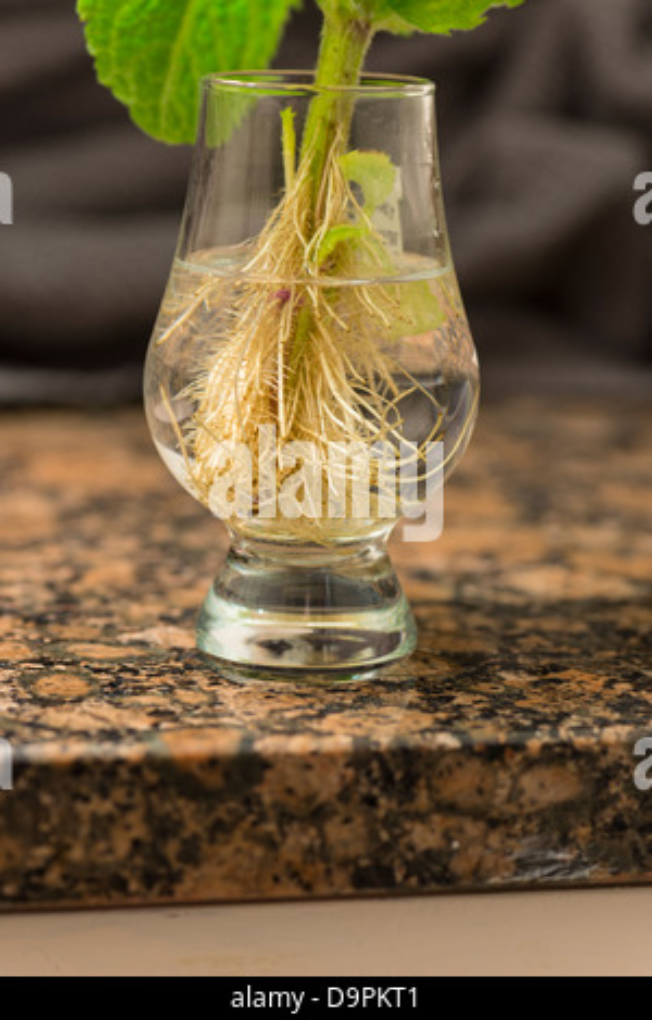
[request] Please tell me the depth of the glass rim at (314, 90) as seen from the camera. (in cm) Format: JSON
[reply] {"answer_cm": 42.7}
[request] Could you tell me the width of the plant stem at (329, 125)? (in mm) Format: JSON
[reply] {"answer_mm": 7}
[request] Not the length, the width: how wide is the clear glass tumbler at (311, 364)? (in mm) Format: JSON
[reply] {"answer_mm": 63}
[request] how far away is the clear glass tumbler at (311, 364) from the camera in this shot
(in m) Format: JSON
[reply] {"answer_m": 0.440}
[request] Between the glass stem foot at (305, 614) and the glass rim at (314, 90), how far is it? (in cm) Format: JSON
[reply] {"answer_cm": 10.1}
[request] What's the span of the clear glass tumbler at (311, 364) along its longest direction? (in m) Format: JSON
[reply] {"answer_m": 0.114}
